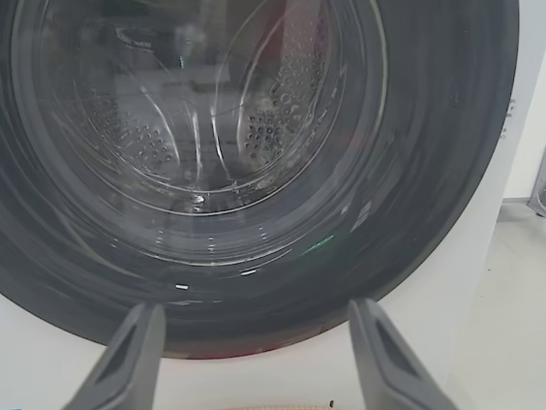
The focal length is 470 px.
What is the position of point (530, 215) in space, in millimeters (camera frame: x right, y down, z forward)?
(677, 32, 1267)

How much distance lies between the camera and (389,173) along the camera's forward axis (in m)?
0.400

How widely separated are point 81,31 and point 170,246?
0.189 metres

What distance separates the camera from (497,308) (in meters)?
0.886

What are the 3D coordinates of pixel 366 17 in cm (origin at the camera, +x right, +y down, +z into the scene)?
(7.1, -14.1, 38.3)

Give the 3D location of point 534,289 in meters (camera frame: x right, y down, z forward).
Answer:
(0.528, 0.172, 0.954)

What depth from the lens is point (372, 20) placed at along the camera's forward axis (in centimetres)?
37.9

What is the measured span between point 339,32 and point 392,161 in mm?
110

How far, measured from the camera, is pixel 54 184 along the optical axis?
390 millimetres

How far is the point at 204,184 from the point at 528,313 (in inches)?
28.67

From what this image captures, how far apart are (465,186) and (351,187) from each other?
3.63 inches

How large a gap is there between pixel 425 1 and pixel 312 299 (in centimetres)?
24.6

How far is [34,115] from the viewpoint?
1.227 feet

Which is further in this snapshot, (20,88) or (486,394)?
(486,394)

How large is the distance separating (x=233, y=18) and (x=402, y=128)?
15.8 centimetres

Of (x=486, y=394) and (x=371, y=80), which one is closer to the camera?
(x=371, y=80)

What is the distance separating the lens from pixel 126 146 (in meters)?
0.419

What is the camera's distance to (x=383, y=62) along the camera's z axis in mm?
389

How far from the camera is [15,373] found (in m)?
0.441

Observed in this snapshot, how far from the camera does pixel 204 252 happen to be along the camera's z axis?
0.435 meters
